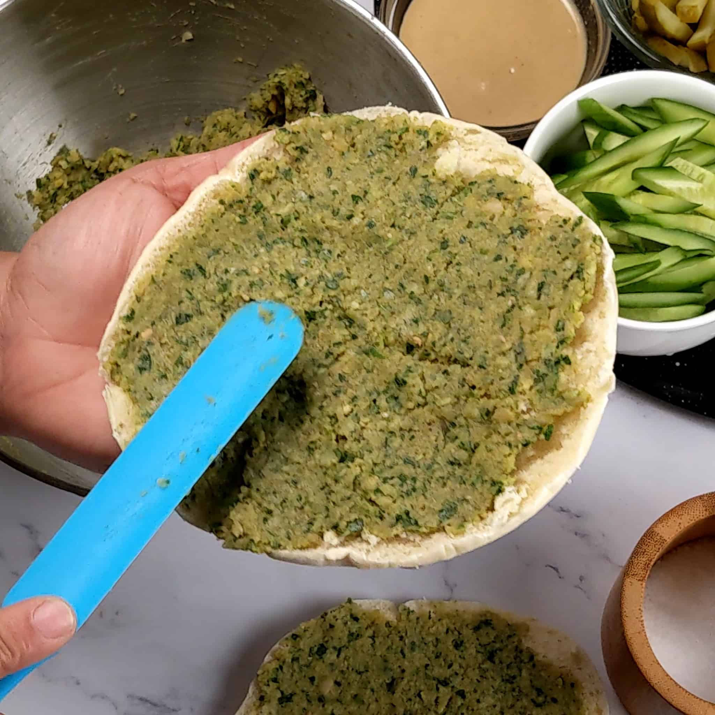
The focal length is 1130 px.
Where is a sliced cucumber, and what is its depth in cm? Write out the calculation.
Position in the image: (636, 149)
Opposite edges: (562, 185), (704, 119)
Apparent size = √((704 − 562)² + (185 − 119)²) = 157 px
Actual size ≈ 6.6 cm
Distance = focal length × actual size / apparent size = 1130 × 6.6 / 157 = 47.5 cm
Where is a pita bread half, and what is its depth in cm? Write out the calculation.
Position in the image: (534, 467)
Opposite edges: (144, 253), (598, 421)
Apparent size = √((598 − 144)² + (421 − 253)²) = 484 px
Actual size ≈ 15.8 cm
Distance = focal length × actual size / apparent size = 1130 × 15.8 / 484 = 36.9 cm
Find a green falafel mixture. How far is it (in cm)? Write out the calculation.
Position in the image: (376, 333)
Opposite edges: (137, 426), (580, 222)
Apparent size = √((580 − 137)² + (426 − 222)²) = 488 px
Actual size ≈ 16.2 cm
Distance = focal length × actual size / apparent size = 1130 × 16.2 / 488 = 37.5 cm
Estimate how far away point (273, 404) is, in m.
0.377
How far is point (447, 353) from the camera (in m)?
0.369
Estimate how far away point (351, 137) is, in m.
0.401
